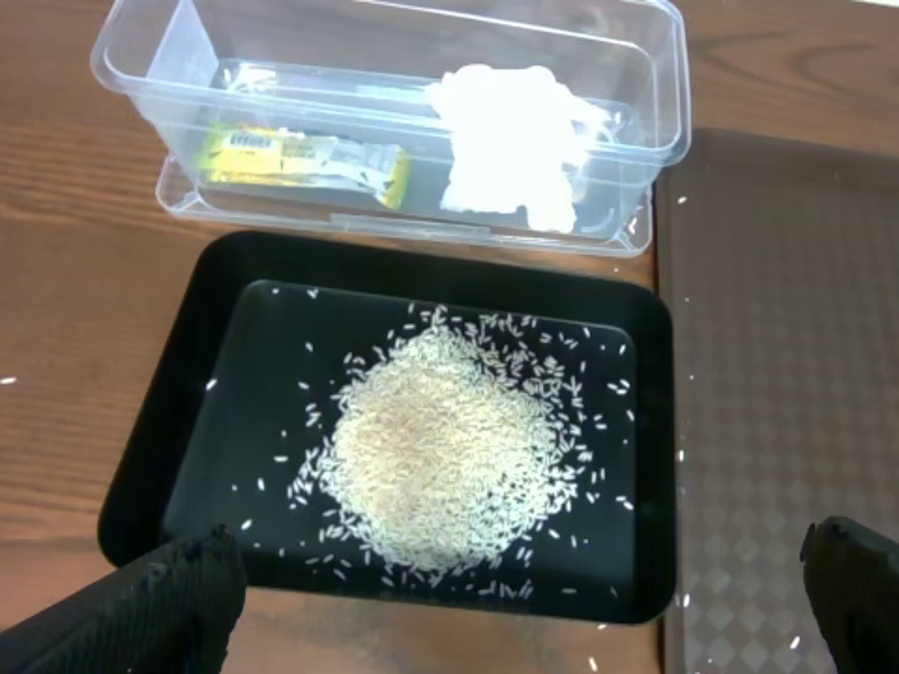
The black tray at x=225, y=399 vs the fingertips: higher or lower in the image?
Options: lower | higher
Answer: higher
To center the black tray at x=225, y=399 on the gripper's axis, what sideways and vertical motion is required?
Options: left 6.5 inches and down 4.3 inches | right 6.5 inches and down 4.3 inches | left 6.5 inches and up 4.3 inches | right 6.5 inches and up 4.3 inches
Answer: left 6.5 inches and down 4.3 inches
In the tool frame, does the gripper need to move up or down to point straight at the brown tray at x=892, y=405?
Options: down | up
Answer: down
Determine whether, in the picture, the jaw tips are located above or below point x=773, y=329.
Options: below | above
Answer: below
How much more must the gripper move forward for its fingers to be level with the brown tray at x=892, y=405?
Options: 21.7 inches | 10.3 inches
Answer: 10.3 inches
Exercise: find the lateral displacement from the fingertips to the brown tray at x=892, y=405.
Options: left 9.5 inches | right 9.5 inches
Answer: right 9.5 inches
